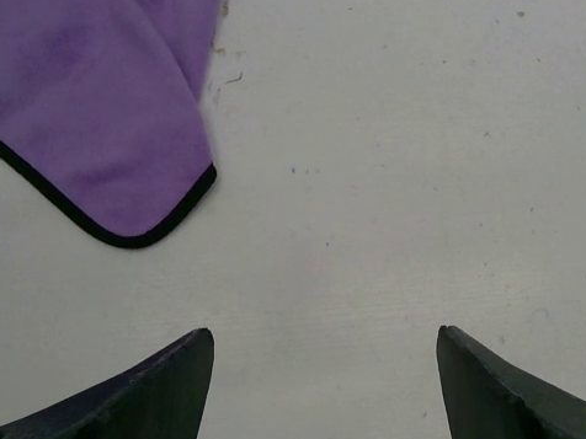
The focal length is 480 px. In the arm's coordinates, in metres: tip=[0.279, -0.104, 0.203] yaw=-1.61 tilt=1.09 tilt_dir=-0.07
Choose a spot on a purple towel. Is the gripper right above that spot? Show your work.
Purple towel: at (80, 51)
Going straight down, the gripper lands at: (320, 358)
Gap right in the picture ≈ -0.190 m
Gap up in the picture ≈ 0.231 m
Picture right, in the arm's axes = (cos(yaw), sin(yaw)) = (cos(-1.61), sin(-1.61)) = (-0.039, -0.999)
Picture up, in the arm's axes = (-sin(yaw), cos(yaw)) = (0.999, -0.039)
Move = gap right × picture right + gap up × picture up = -0.190 × (-0.039, -0.999) + 0.231 × (0.999, -0.039) = (0.238, 0.181) m
Target = tip + move = (0.279, -0.104) + (0.238, 0.181) = (0.517, 0.077) m
Length of the move = √(0.238² + 0.181²) = 0.299 m
Lined up (within 0.02 m)? 0.299 ≥ 0.02, so no
